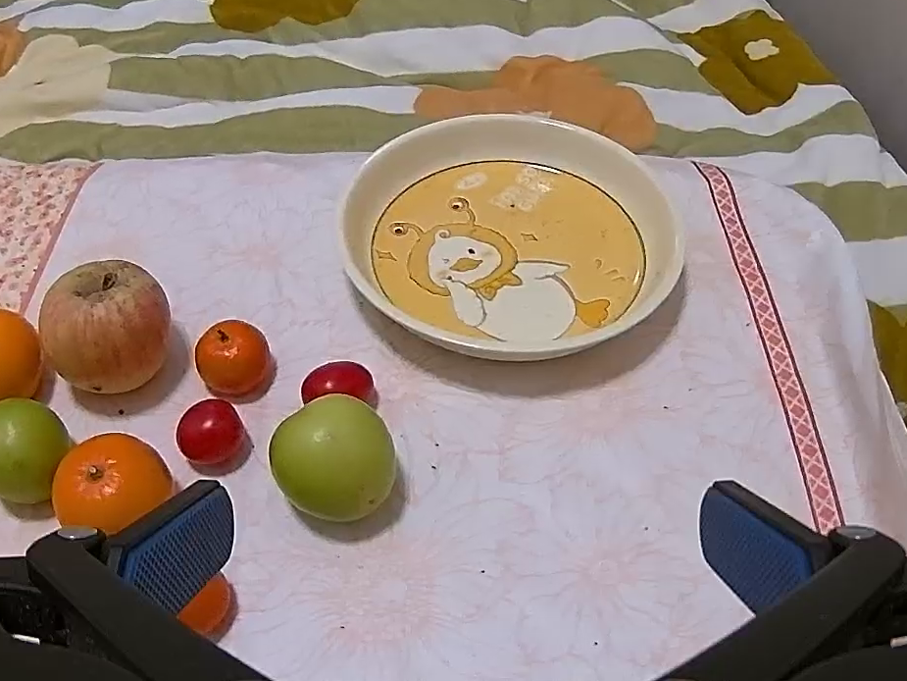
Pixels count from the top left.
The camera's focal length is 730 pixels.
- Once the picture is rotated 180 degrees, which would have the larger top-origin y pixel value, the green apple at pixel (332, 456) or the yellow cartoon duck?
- The yellow cartoon duck
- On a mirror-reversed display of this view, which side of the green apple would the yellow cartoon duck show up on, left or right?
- Left
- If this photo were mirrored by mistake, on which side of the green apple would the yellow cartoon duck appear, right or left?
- Left
